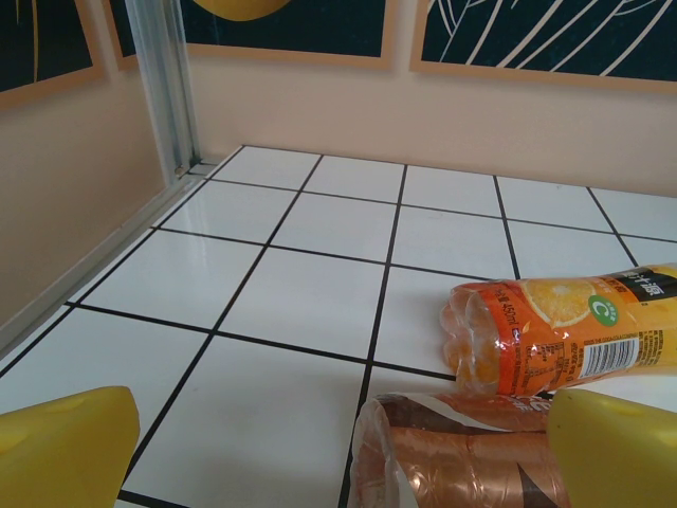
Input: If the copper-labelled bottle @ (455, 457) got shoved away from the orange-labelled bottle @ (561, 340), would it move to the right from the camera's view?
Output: no
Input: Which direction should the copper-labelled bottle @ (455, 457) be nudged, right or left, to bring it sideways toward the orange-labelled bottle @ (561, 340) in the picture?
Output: right
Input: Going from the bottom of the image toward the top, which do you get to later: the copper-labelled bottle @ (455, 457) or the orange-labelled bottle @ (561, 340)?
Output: the orange-labelled bottle
